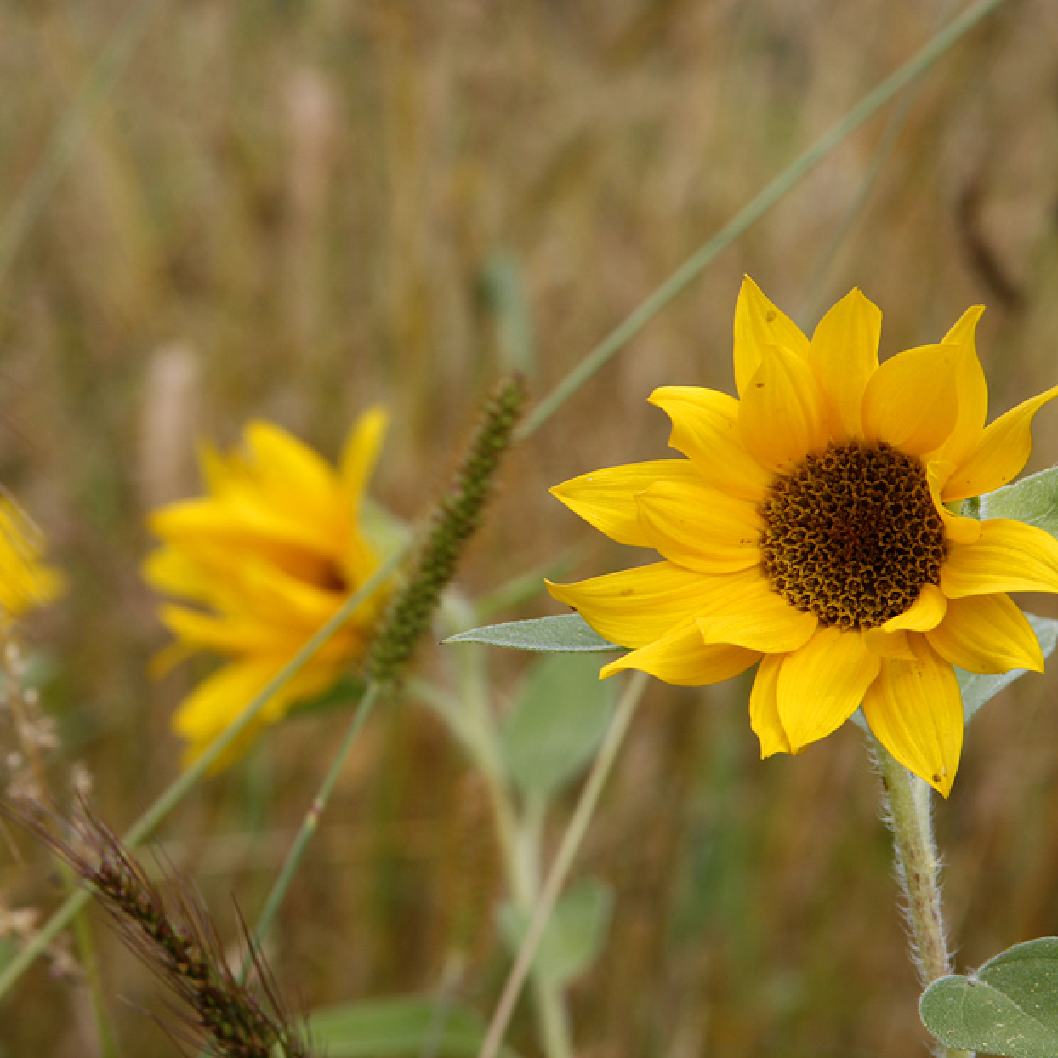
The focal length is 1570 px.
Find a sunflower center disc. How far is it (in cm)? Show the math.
Pixel: (853, 534)
Edges: (795, 604), (915, 458)
Span in pixels = √((915 − 795)² + (604 − 458)²) = 189 px
Actual span ≈ 3.2 cm
Distance from the camera = focal length × actual span / span in pixels = 1570 × 3.2 / 189 = 26.6 cm
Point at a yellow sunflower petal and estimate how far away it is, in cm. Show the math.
Pixel: (638, 601)
Edges: (551, 596), (723, 589)
Span in pixels = √((723 − 551)² + (596 − 589)²) = 172 px
Actual span ≈ 2.8 cm
Distance from the camera = focal length × actual span / span in pixels = 1570 × 2.8 / 172 = 25.6 cm
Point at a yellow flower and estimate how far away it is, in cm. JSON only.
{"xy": [825, 534], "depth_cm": 26.6}
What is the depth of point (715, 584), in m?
0.268
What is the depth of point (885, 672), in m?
0.250
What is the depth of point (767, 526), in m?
0.273
